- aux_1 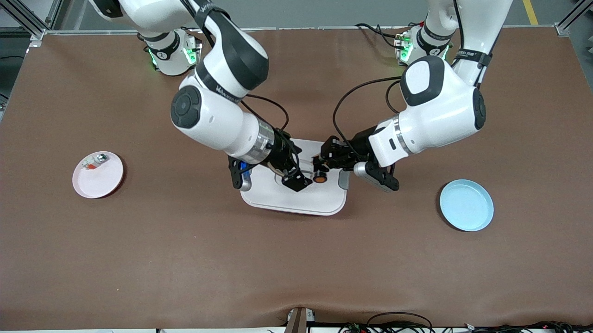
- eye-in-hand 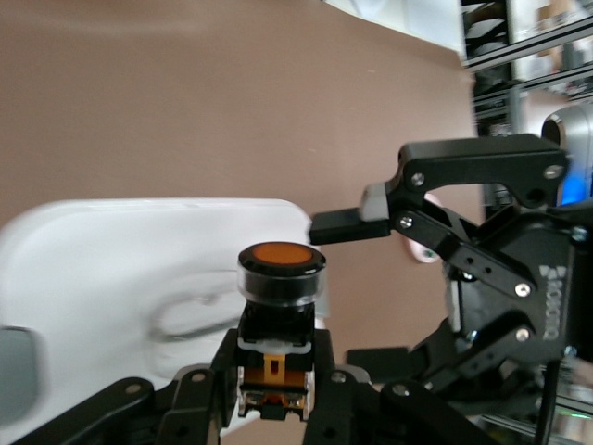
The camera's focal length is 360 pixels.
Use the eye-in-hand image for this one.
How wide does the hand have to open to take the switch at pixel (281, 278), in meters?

0.028

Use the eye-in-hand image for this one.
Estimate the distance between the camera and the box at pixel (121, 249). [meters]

0.297

